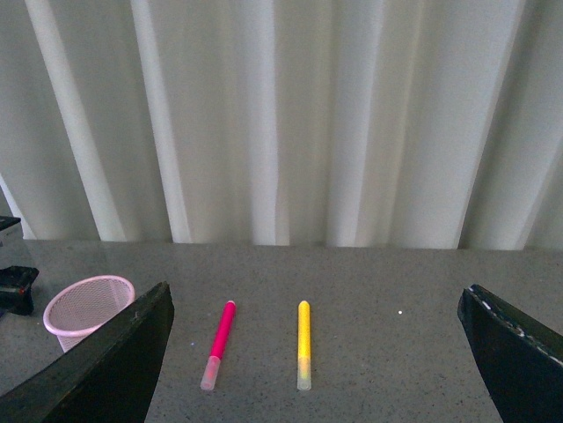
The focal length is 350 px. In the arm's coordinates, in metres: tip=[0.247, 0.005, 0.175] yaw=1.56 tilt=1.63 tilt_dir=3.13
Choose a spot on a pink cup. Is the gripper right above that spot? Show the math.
Pink cup: at (86, 307)
Where the gripper would land: below the picture
Gap right in the picture ~ -0.239 m
Gap up in the picture ~ 0.228 m
Picture right, in the arm's axes = (cos(yaw), sin(yaw)) = (cos(1.56), sin(1.56)) = (0.011, 1.000)
Picture up, in the arm's axes = (-sin(yaw), cos(yaw)) = (-1.000, 0.011)
Move = gap right * picture right + gap up * picture up = -0.239 * (0.011, 1.000) + 0.228 * (-1.000, 0.011) = (-0.231, -0.236) m
New position = tip + move = (0.247, 0.005) + (-0.231, -0.236) = (0.016, -0.231) m
Length of the move = sqrt((-0.231)**2 + (-0.236)**2) = 0.330 m
Lined up (within 0.02 m)? 0.330 >= 0.02, so no
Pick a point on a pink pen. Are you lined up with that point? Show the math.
Pink pen: at (218, 342)
Where the gripper would land: below the picture
Gap right in the picture ~ -0.097 m
Gap up in the picture ~ 0.242 m
Picture right, in the arm's axes = (cos(yaw), sin(yaw)) = (cos(1.56), sin(1.56)) = (0.011, 1.000)
Picture up, in the arm's axes = (-sin(yaw), cos(yaw)) = (-1.000, 0.011)
Move = gap right * picture right + gap up * picture up = -0.097 * (0.011, 1.000) + 0.242 * (-1.000, 0.011) = (-0.243, -0.094) m
New position = tip + move = (0.247, 0.005) + (-0.243, -0.094) = (0.004, -0.089) m
Length of the move = sqrt((-0.243)**2 + (-0.094)**2) = 0.261 m
Lined up (within 0.02 m)? 0.261 >= 0.02, so no
